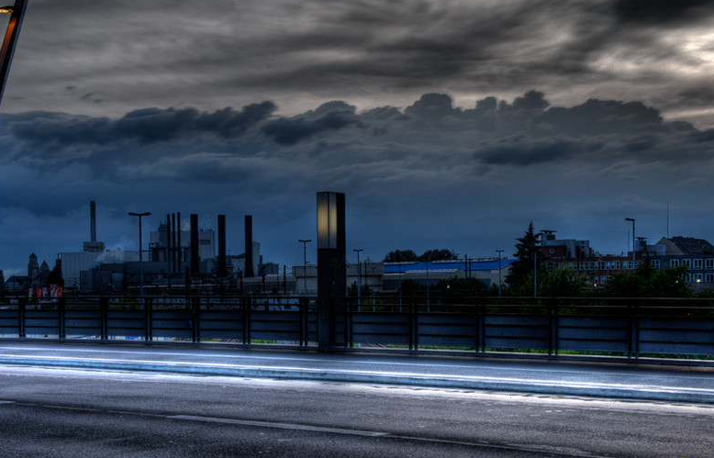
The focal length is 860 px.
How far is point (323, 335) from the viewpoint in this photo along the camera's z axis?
844 inches

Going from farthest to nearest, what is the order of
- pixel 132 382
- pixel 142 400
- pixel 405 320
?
pixel 405 320 → pixel 132 382 → pixel 142 400

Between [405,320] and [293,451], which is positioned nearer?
[293,451]

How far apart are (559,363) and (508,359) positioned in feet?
4.43

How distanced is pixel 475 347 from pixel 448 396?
236 inches

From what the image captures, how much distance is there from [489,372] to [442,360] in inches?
113

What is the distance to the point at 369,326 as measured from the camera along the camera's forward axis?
21124mm

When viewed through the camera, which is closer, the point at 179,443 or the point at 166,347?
the point at 179,443

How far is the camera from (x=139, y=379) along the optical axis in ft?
55.5

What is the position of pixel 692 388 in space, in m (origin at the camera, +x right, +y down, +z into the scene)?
(5.25, 2.50, 13.27)

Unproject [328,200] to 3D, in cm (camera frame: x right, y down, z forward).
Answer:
(-71, -70, 2116)

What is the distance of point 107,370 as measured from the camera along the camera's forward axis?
18979 millimetres

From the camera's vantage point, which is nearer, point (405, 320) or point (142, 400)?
point (142, 400)

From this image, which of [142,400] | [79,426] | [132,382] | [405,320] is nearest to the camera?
[79,426]

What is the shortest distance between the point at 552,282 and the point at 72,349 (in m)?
55.0

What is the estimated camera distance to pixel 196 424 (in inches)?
436

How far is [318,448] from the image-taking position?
930 centimetres

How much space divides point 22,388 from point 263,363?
5.01m

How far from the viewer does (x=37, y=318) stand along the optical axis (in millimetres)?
28882

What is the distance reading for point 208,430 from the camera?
34.9 feet

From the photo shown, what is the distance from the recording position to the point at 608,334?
1806 centimetres

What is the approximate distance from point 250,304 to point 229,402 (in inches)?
415

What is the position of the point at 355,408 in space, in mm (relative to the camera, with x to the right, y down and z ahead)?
(-19, 2593, 12321)
